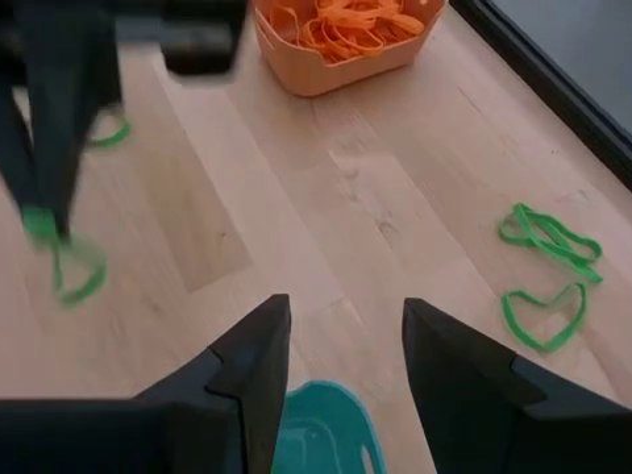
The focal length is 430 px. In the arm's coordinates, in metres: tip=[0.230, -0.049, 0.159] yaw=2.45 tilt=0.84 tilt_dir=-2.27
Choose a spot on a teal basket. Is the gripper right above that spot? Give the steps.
Teal basket: at (327, 443)
Going straight down, the gripper lands at: (332, 381)
Error right in the picture: about -0.002 m
Error up in the picture: about -0.026 m
Picture right, in the arm's axes = (cos(yaw), sin(yaw)) = (cos(2.45), sin(2.45)) = (-0.770, 0.638)
Picture up, in the arm's axes = (-sin(yaw), cos(yaw)) = (-0.638, -0.770)
Move = error right * picture right + error up * picture up = -0.002 * (-0.770, 0.638) + (-0.026) * (-0.638, -0.770) = (0.018, 0.019) m
New position = tip + move = (0.230, -0.049) + (0.018, 0.019) = (0.248, -0.030) m
Distance to move = sqrt(0.018^2 + 0.019^2) = 0.026 m
Lined up (within 0.02 m)? 0.026 >= 0.02, so no
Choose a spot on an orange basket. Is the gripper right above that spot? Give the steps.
Orange basket: at (310, 78)
Going straight down, the gripper lands at: (332, 381)
Error right in the picture: about -0.011 m
Error up in the picture: about 0.236 m
Picture right, in the arm's axes = (cos(yaw), sin(yaw)) = (cos(2.45), sin(2.45)) = (-0.770, 0.638)
Picture up, in the arm's axes = (-sin(yaw), cos(yaw)) = (-0.638, -0.770)
Move = error right * picture right + error up * picture up = -0.011 * (-0.770, 0.638) + 0.236 * (-0.638, -0.770) = (-0.142, -0.189) m
New position = tip + move = (0.230, -0.049) + (-0.142, -0.189) = (0.088, -0.238) m
Distance to move = sqrt((-0.142)^2 + (-0.189)^2) = 0.236 m
Lined up (within 0.02 m)? 0.236 >= 0.02, so no
